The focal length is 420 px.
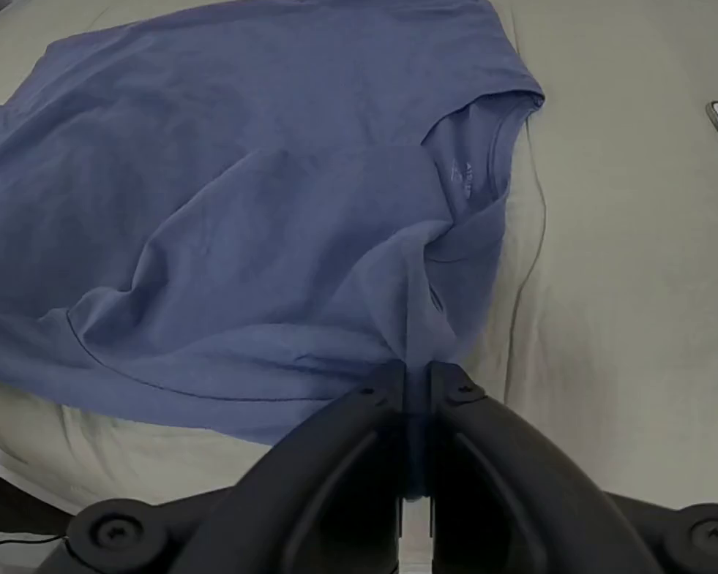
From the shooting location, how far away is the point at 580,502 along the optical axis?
0.057m

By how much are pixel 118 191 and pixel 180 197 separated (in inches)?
2.29

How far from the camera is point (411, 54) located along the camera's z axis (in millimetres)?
304

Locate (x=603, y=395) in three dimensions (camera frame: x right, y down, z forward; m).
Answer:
(0.113, 0.058, 0.173)

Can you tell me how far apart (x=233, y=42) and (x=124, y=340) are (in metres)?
0.312

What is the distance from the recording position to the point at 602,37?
11.35 inches

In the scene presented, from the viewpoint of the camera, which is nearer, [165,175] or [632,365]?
[632,365]

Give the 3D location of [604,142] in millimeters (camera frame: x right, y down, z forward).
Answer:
(169, -95, 239)

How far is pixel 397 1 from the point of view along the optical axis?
35.0cm

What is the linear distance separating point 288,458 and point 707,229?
0.264 meters

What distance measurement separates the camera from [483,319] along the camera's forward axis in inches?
7.86

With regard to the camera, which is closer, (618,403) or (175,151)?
(618,403)

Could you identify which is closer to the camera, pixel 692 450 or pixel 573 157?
pixel 692 450

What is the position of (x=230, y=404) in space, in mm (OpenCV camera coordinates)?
(-57, 53, 178)

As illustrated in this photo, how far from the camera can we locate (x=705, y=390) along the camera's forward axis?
0.521 ft

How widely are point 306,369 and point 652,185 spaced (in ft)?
0.772

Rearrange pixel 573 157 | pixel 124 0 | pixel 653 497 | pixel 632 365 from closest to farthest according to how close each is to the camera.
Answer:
pixel 653 497 < pixel 632 365 < pixel 573 157 < pixel 124 0

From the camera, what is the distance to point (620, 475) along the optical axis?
15.6cm

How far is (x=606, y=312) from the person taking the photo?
7.48 inches

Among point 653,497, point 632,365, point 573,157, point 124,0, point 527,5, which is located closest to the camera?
point 653,497

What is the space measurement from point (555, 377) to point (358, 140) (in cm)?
18.8

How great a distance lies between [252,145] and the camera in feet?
0.905

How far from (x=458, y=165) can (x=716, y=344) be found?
7.35 inches
